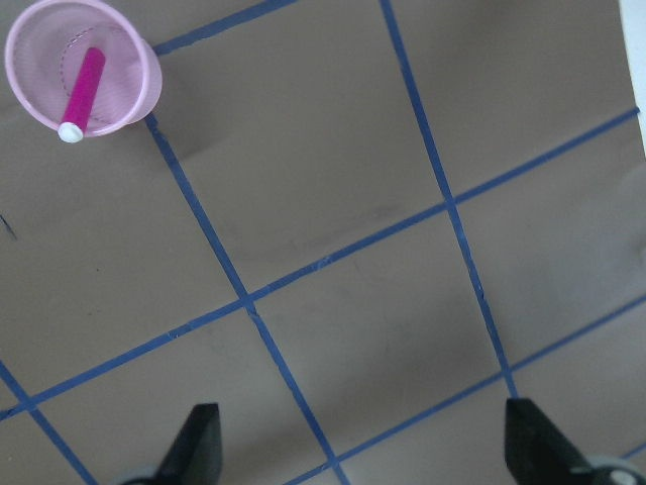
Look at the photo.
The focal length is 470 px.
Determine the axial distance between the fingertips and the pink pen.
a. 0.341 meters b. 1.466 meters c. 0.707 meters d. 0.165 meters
d
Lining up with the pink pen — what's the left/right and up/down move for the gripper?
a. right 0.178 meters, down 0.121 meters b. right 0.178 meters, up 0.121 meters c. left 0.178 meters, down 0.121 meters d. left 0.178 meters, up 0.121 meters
d
